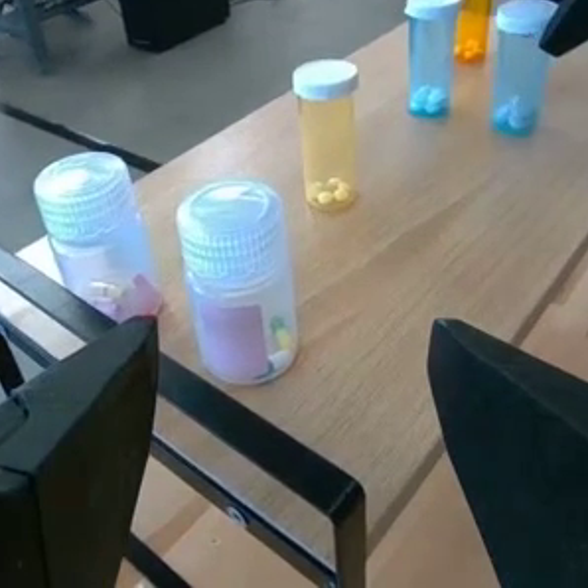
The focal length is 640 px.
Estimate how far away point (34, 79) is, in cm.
324.3
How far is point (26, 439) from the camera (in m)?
0.064
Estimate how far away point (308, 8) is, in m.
3.596
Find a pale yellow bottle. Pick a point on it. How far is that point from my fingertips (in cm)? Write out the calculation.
Where the fingertips would meet: pixel (308, 349), depth: about 11.0 cm
Pale yellow bottle: pixel (326, 77), depth: about 26.2 cm
Forward = object depth - fingertip depth = 26.2 - 11.0 = 15.2 cm
Right of the fingertips: about 2.2 cm
Down from the fingertips: about -8.5 cm
Total distance = sqrt(forward^2 + right^2 + down^2) = sqrt(15.2^2 + 2.2^2 + (-8.5)^2) = 17.6 cm
